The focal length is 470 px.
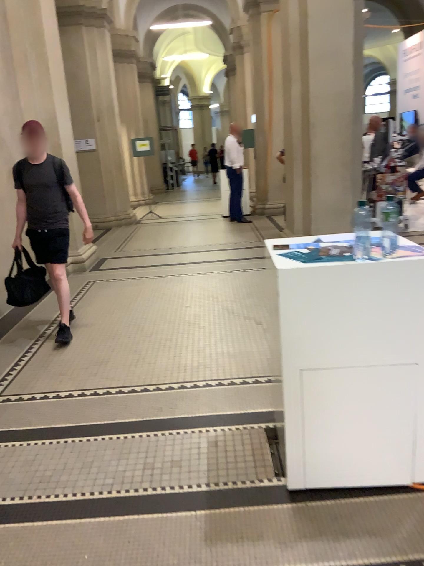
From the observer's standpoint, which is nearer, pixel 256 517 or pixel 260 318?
pixel 256 517

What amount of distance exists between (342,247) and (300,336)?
439mm

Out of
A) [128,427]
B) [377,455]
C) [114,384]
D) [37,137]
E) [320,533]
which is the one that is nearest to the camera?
[320,533]

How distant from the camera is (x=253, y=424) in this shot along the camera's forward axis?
252cm

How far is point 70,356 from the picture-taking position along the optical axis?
3.57 metres

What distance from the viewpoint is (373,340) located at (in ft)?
5.84

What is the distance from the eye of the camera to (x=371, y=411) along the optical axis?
1.86m

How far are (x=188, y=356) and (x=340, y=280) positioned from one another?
1901mm

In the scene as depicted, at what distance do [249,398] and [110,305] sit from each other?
226 centimetres

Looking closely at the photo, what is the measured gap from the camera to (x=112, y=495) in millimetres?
2074

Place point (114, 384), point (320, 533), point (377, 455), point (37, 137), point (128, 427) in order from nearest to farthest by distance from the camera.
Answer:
point (320, 533)
point (377, 455)
point (128, 427)
point (114, 384)
point (37, 137)

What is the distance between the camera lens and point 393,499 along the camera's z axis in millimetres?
1914

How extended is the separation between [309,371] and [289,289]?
343 mm

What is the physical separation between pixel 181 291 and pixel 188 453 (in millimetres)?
2685

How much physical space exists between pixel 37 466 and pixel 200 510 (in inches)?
35.0

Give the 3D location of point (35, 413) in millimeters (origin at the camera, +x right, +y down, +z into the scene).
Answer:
(-1051, 817, 2809)

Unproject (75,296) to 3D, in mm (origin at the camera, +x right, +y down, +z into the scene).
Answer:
(-1431, 205, 4941)

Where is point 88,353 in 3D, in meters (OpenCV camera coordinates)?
(-0.94, 0.59, 3.58)

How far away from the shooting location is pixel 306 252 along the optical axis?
1.93m

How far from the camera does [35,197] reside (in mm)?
3820

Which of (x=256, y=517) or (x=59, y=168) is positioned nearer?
(x=256, y=517)

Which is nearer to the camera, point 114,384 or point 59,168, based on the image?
point 114,384

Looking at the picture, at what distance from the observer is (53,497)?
2088 mm
